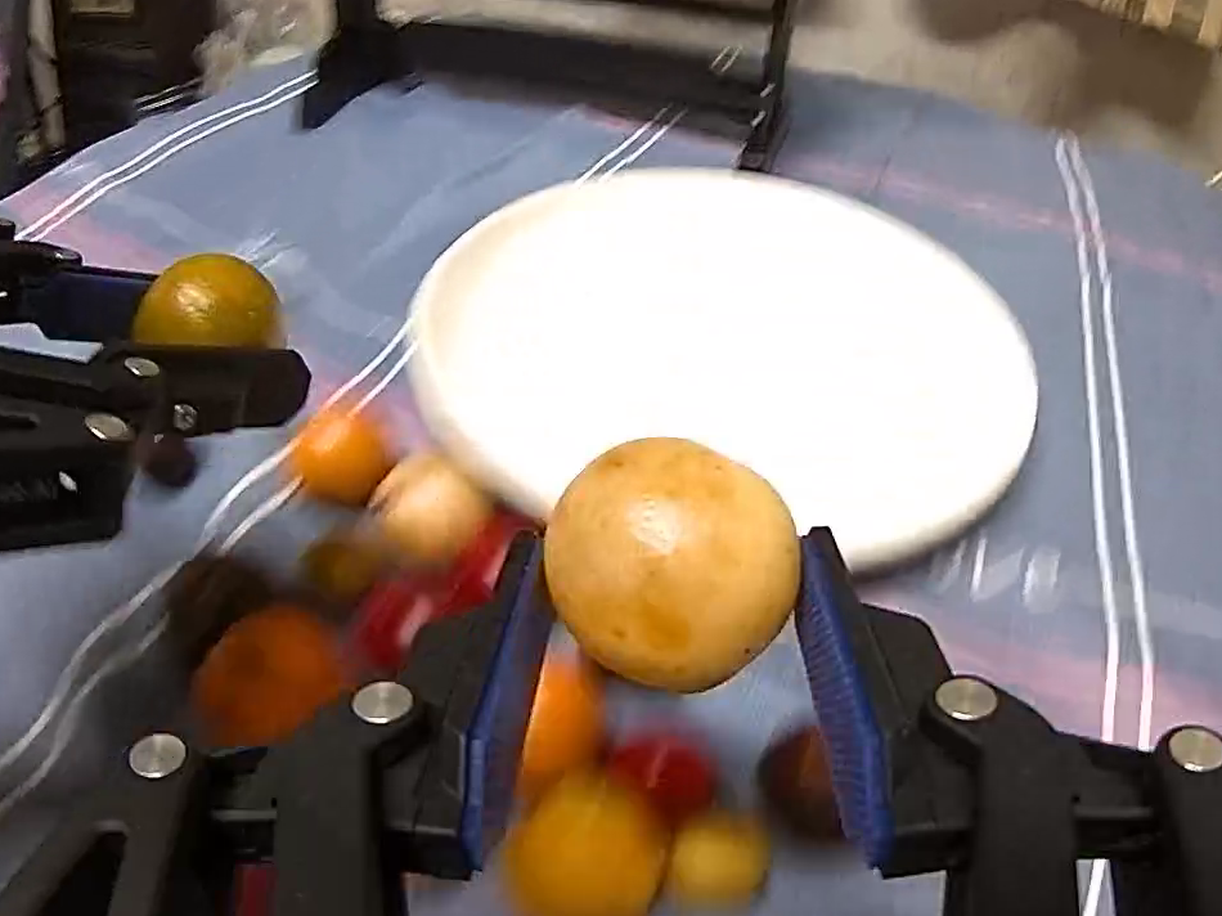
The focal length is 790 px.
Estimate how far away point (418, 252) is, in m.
0.393
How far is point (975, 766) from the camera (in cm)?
6.5
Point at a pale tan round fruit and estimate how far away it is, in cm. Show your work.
Pixel: (674, 561)
Endpoints: (553, 507), (786, 624)
Size in pixels = sqrt((786 - 553)^2 + (624 - 507)^2) = 261 px
Real size ≈ 3.7 cm
Depth = focal length * real size / size in pixels = 790 * 3.7 / 261 = 11.2 cm
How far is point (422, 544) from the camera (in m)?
0.235
